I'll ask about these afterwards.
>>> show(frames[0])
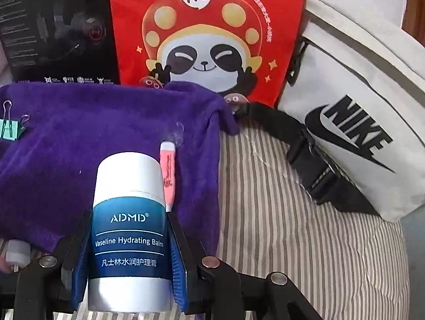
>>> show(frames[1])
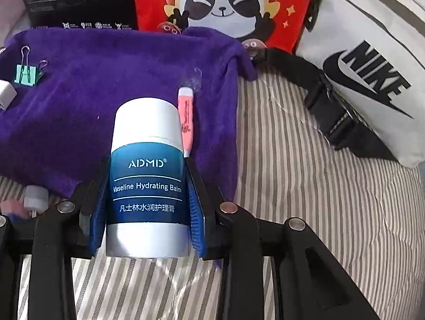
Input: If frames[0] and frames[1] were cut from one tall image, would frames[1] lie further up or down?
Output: down
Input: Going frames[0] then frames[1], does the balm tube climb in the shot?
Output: yes
